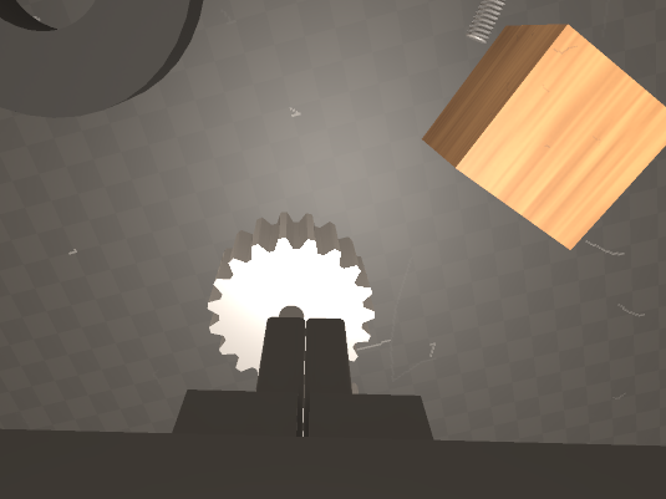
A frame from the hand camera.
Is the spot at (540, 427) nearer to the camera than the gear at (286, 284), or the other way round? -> The gear at (286, 284).
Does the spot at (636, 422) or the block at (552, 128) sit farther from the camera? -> The spot at (636, 422).
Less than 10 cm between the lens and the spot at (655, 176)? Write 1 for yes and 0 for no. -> 0
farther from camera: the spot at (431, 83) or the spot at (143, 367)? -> The spot at (143, 367).
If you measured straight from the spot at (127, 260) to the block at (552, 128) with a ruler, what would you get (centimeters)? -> 12.2 cm.
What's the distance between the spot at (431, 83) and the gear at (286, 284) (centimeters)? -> 6.8 cm.
